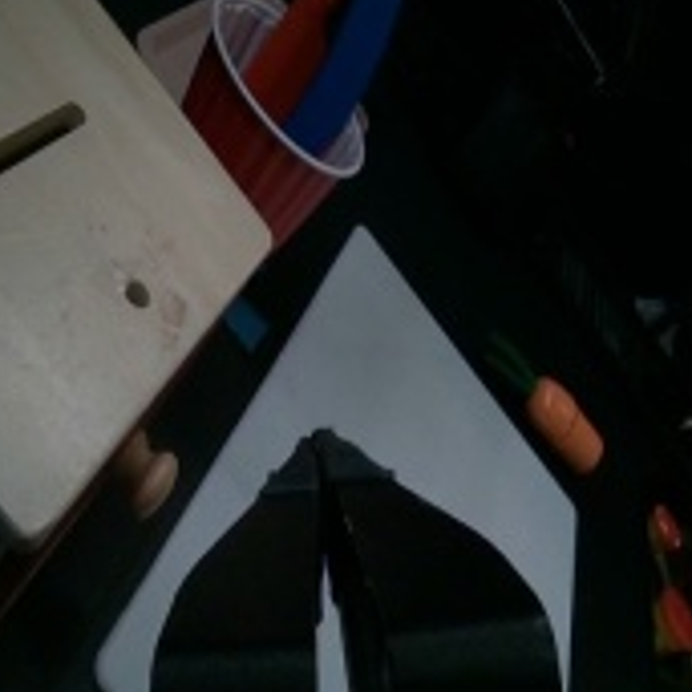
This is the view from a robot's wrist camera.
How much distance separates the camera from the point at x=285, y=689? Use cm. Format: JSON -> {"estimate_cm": 7.0}
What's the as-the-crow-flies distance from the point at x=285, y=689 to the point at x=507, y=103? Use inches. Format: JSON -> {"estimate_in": 27.8}
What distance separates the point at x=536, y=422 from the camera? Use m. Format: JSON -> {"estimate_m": 0.617}
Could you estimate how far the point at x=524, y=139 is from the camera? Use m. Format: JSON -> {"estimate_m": 0.718}
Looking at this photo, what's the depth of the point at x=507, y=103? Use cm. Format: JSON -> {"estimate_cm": 71.3}
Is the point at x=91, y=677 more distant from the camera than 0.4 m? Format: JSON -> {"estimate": false}
